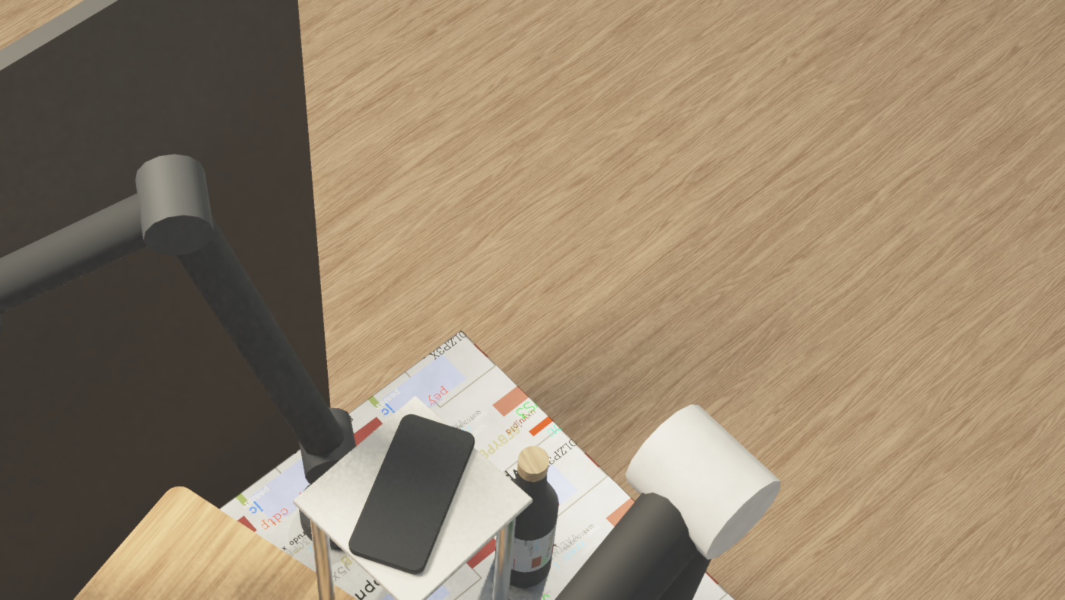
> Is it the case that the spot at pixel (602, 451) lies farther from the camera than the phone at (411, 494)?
yep
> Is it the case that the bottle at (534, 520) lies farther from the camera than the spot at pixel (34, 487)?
nope
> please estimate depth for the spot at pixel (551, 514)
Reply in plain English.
It's 193 centimetres away.
